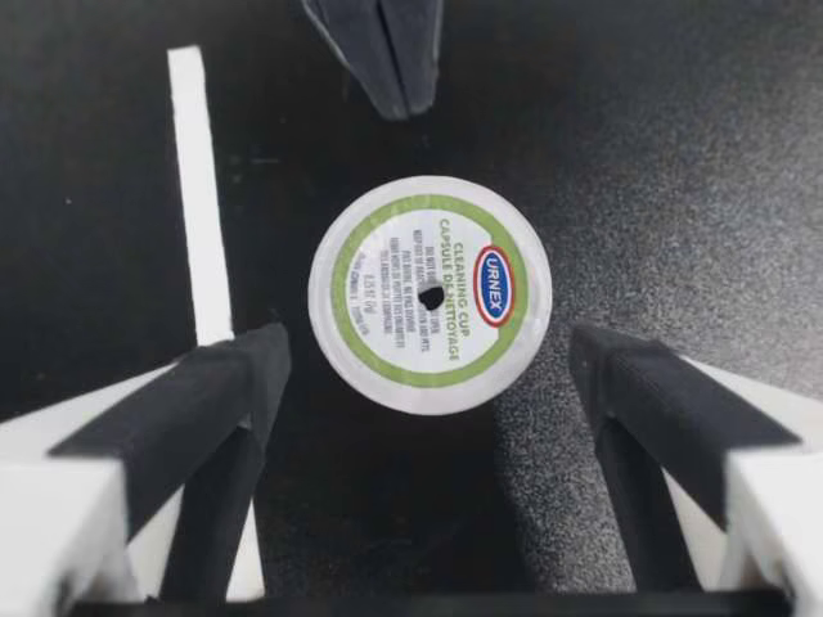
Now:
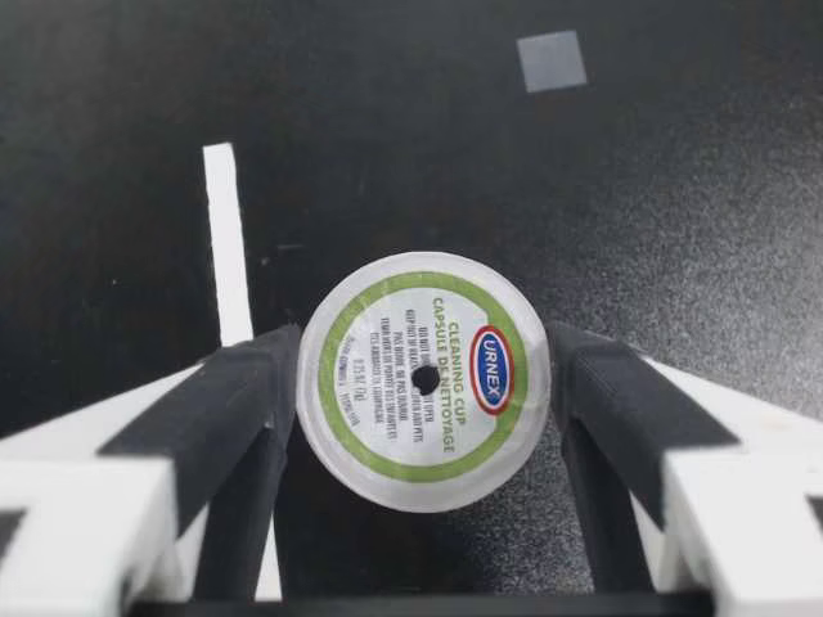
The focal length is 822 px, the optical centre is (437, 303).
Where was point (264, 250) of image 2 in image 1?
[236, 166]
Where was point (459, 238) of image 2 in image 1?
[456, 152]
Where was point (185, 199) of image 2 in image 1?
[148, 110]
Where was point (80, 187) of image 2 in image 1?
[29, 96]
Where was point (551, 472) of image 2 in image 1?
[558, 412]
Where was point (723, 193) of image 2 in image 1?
[754, 103]
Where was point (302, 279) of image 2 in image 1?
[280, 199]
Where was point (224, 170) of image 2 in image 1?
[192, 77]
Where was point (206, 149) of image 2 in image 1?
[171, 53]
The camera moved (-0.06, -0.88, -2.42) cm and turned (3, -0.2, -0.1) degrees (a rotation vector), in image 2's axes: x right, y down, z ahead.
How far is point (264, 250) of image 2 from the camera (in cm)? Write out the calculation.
In image 1: (236, 166)
Lens distortion: small
Corrected for the turn = (236, 166) rotated by (-3, 0.2, 0.1) degrees = (241, 210)
Parallax in y = 210 - 250 = -40 px
Pixels from centre = 210 - 303 = -93 px
Depth = (focal length · move down - pixels from centre · move ahead) / parallax = (822 · (-0.88) - (-93) · (-2.42)) / (-40) = (-723.36 - 225.06) / (-40) = -948.42 / (-40) = 23.7 cm
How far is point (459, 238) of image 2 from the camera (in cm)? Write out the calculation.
In image 1: (456, 152)
Lens distortion: small
Corrected for the turn = (456, 152) rotated by (-3, 0.2, 0.1) degrees = (459, 196)
Parallax in y = 196 - 238 = -42 px
Pixels from centre = 196 - 303 = -107 px
Depth = (focal length · move down - pixels from centre · move ahead) / parallax = (822 · (-0.88) - (-107) · (-2.42)) / (-42) = (-723.36 - 258.94) / (-42) = -982.3 / (-42) = 23.4 cm
